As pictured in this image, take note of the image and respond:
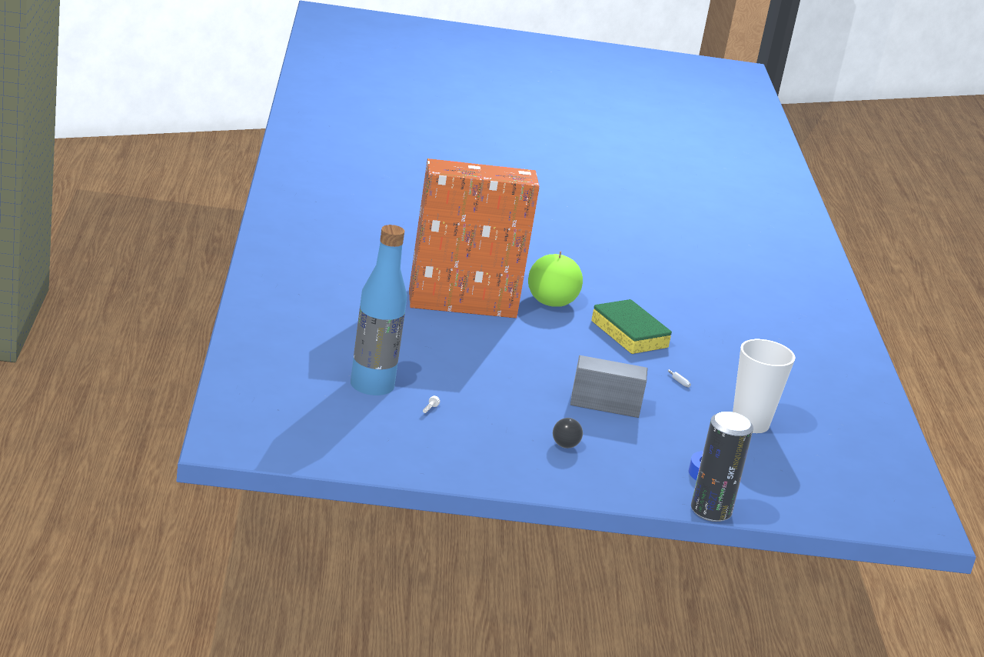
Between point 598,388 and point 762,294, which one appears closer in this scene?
point 598,388

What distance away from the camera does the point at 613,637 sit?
3157 mm

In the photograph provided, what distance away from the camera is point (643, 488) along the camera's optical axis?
7.634ft

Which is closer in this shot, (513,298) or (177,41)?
(513,298)

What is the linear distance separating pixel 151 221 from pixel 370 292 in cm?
208.3

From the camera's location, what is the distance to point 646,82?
3710 mm

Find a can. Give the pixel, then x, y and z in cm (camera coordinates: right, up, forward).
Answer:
(722, 466), at (28.3, -17.0, 223.9)

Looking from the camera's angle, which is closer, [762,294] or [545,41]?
[762,294]

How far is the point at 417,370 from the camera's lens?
2.51 m

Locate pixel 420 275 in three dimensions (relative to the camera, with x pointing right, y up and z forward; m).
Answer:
(-0.103, 0.077, 2.649)

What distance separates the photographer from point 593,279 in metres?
2.85

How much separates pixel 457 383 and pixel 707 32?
7.625 feet

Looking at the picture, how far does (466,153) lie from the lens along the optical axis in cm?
323.2

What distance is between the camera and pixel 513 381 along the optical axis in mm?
2524

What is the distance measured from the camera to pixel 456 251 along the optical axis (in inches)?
103.75

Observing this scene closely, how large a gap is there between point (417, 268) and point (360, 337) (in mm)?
266

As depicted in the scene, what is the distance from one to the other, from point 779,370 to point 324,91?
128.8 cm

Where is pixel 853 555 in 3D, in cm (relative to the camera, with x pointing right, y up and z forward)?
(45.7, -28.7, 229.9)

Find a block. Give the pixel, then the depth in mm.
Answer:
(609,386), 2467 mm
